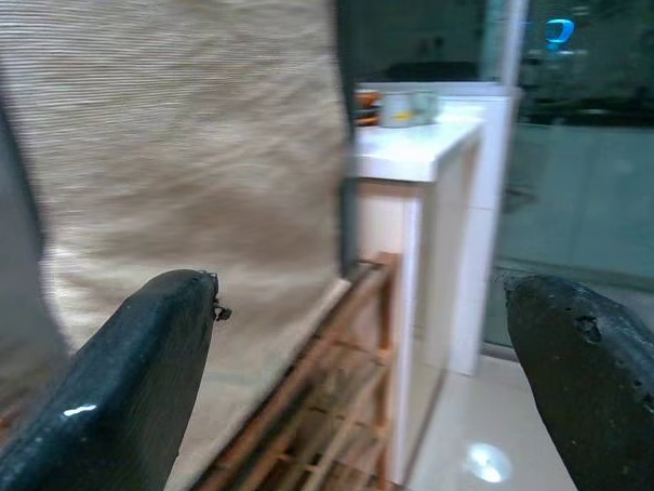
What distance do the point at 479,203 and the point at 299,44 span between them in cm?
81.3

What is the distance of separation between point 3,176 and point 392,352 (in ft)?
2.166

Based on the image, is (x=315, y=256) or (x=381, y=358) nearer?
(x=315, y=256)

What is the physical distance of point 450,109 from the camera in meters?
1.041

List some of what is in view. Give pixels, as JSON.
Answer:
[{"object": "white counter", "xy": [417, 150]}]

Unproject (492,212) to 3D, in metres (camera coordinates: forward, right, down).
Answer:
(1.082, 0.412, -0.083)

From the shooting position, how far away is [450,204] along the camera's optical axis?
89.6 cm

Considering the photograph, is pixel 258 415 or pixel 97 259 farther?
pixel 258 415

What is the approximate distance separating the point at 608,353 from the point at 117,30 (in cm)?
25.8

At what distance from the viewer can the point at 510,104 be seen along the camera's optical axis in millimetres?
1008

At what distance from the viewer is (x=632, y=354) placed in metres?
0.064

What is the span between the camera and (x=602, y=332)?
0.230ft

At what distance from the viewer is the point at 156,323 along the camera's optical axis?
0.069 m

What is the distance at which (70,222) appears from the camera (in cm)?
23.4

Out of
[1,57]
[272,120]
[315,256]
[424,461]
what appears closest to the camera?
[1,57]

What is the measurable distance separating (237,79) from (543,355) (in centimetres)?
28.2

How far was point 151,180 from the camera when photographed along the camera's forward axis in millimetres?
259

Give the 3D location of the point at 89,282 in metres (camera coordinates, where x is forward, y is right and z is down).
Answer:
(0.245, -0.133, 0.021)
